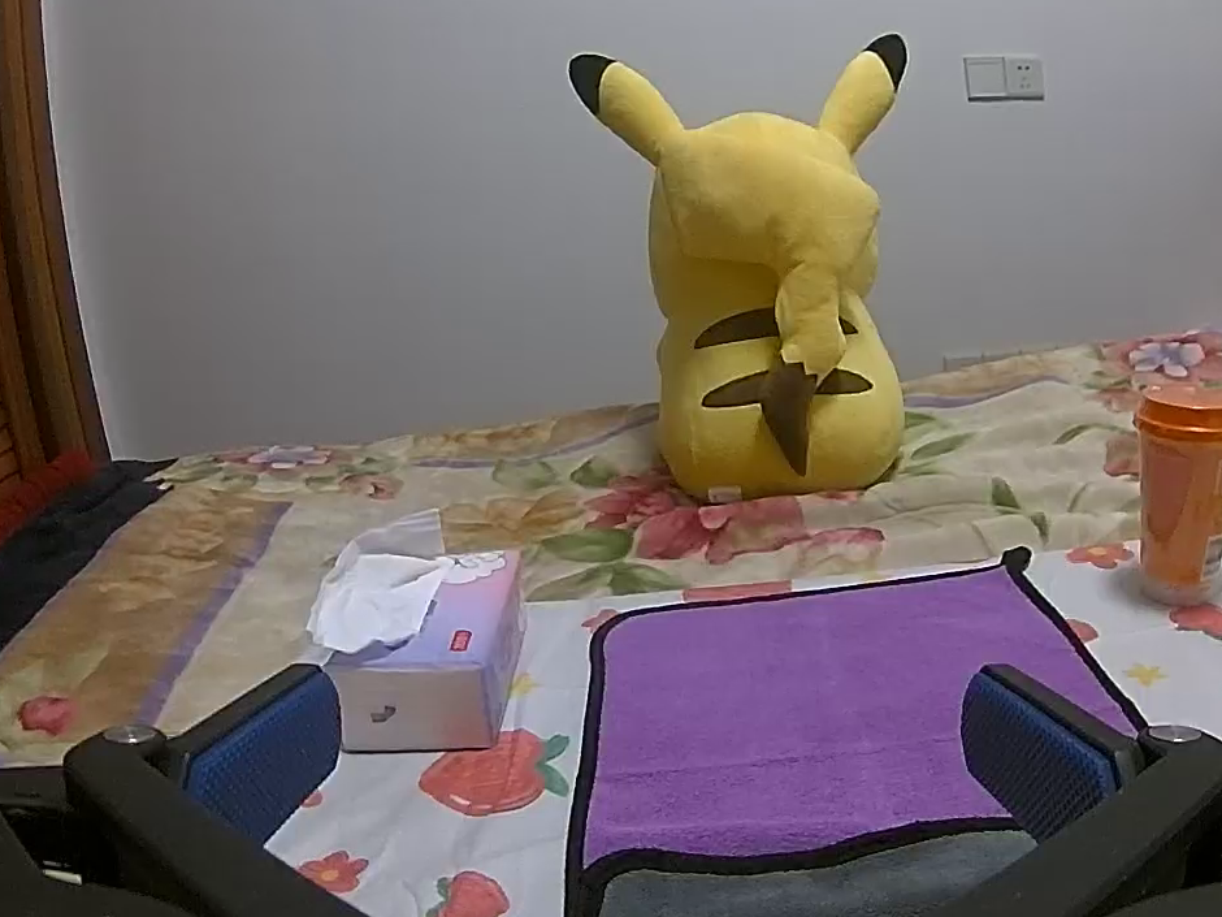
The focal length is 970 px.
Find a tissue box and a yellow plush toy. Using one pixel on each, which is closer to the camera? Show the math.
Tissue box: pixel (436, 690), depth ≈ 49.7 cm
Yellow plush toy: pixel (781, 390), depth ≈ 83.3 cm
Compare the depths: 49.7 < 83.3
Closer to the camera: tissue box
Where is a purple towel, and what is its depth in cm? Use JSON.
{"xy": [796, 719], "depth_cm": 50.3}
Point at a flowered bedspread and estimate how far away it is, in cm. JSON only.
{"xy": [190, 608], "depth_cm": 71.0}
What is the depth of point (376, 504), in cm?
96.4
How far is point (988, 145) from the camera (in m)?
1.81
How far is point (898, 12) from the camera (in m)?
1.73
